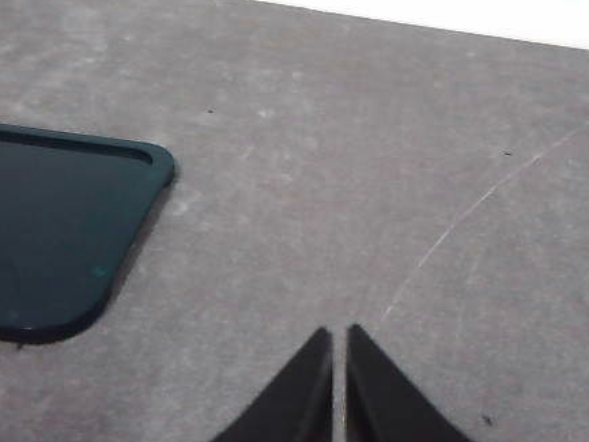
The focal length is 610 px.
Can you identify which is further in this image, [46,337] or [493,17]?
[493,17]

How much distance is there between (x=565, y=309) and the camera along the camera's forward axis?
12.33 inches

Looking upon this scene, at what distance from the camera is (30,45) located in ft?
1.682

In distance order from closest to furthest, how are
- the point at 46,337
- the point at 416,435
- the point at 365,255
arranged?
the point at 416,435, the point at 46,337, the point at 365,255

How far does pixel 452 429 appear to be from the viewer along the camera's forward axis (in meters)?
0.083

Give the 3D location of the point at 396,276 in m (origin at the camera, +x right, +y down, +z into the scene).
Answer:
(0.054, 0.030, 0.322)

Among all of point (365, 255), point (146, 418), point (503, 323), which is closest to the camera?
point (146, 418)

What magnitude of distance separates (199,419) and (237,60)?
1.202 feet

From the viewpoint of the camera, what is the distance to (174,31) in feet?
1.890

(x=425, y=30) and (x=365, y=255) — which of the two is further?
(x=425, y=30)

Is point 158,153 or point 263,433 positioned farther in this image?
point 158,153

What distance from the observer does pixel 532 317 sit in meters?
0.306

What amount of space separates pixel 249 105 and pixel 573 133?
265 mm

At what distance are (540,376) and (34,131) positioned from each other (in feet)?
1.056

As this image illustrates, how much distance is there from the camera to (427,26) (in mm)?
668

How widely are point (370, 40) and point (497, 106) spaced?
0.166 m

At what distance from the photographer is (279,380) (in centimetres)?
9.9

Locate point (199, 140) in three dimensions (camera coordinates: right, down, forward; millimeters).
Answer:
(-64, -54, 418)

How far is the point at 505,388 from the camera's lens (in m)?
0.268

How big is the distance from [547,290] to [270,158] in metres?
0.191

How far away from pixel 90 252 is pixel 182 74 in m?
0.237

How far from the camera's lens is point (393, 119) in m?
0.478

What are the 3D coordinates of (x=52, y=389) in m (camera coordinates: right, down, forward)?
(-0.093, 0.065, 0.248)
